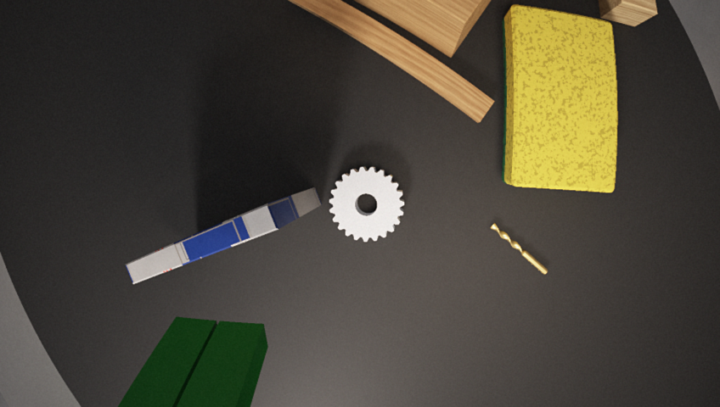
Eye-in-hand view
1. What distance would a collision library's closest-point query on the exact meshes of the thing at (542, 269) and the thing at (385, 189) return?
about 6 centimeters
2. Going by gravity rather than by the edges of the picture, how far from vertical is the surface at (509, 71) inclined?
about 0 deg
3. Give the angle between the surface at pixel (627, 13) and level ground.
about 90 deg
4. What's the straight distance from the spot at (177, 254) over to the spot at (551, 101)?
about 23 centimeters
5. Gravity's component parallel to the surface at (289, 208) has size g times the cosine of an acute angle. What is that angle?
about 0 deg
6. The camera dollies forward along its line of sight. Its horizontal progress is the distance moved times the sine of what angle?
about 11 deg
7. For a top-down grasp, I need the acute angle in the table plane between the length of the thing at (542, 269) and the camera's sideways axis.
about 37 deg
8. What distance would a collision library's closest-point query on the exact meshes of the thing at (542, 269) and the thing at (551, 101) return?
about 3 centimeters
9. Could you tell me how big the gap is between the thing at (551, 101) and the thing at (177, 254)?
about 12 centimeters
